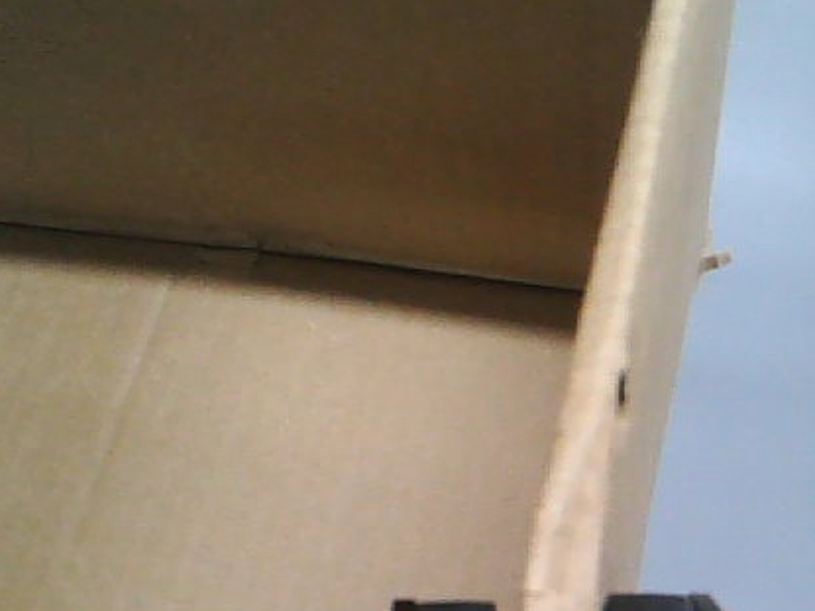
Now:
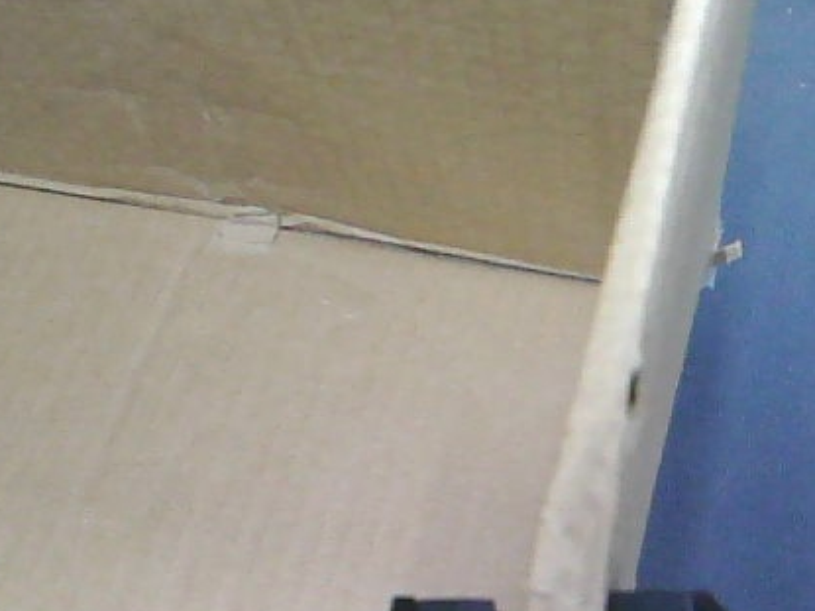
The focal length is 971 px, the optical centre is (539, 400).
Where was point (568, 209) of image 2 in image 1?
[553, 218]
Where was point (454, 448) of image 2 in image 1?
[451, 464]
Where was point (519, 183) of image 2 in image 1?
[503, 196]
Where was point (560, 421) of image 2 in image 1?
[555, 430]
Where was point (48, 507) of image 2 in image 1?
[41, 546]
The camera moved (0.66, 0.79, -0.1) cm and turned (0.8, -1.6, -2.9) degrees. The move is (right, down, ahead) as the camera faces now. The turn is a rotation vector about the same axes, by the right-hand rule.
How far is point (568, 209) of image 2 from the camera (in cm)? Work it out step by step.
Match in image 1: (553, 218)
Lens distortion: small
With the camera's turn undone = (553, 218) rotated by (-0.8, 1.6, 2.9) degrees = (589, 233)
Disparity in y = 233 - 209 = 24 px
Pixels from centre = 233 - 400 = -167 px
Depth = (focal length * move down - pixels from centre * move ahead) / disparity = (971 * 0.79 - (-167) * (-0.1)) / 24 = (767.09 - 16.7) / 24 = 750.39 / 24 = 31.3 cm
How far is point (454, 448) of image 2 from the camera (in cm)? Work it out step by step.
Match in image 1: (451, 464)
Lens distortion: small
With the camera's turn undone = (451, 464) rotated by (-0.8, 1.6, 2.9) degrees = (475, 474)
Disparity in y = 474 - 448 = 26 px
Pixels from centre = 474 - 400 = 74 px
Depth = (focal length * move down - pixels from centre * move ahead) / disparity = (971 * 0.79 - 74 * (-0.1)) / 26 = (767.09 - (-7.4)) / 26 = 774.49 / 26 = 29.8 cm
